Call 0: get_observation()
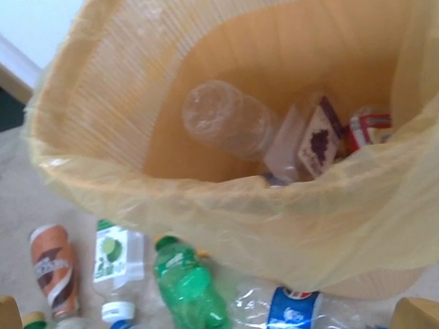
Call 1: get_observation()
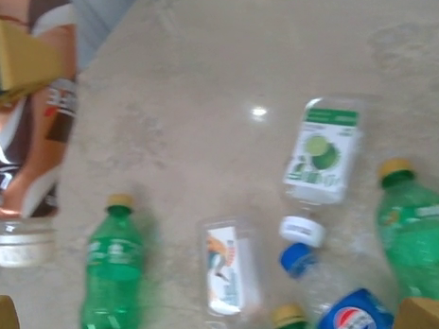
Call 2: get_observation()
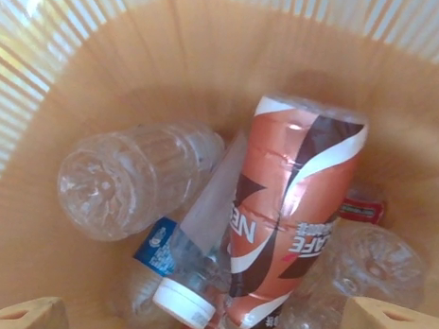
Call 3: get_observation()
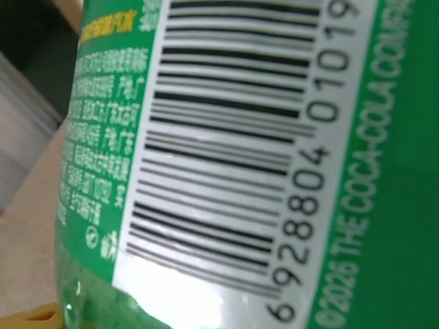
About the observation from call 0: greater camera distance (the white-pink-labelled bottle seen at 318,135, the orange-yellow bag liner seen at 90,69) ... the white-pink-labelled bottle
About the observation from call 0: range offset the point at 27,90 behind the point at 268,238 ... 63.7cm
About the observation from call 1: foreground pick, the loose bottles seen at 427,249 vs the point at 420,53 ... the loose bottles seen at 427,249
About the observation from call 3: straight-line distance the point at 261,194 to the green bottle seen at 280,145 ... 0.8cm
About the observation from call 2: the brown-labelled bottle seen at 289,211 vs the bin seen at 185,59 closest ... the brown-labelled bottle
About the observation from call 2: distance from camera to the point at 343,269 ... 20.4cm
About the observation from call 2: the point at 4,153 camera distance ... 16.6cm
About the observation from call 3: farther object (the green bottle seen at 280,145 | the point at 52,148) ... the point at 52,148
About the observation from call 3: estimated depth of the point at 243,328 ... 5.3cm
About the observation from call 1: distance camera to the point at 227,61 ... 54.5cm
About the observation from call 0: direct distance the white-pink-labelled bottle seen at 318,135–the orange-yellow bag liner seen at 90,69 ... 22.6cm
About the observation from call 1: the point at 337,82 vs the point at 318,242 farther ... the point at 337,82
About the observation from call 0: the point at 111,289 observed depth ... 46.3cm
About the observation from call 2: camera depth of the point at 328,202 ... 19.2cm
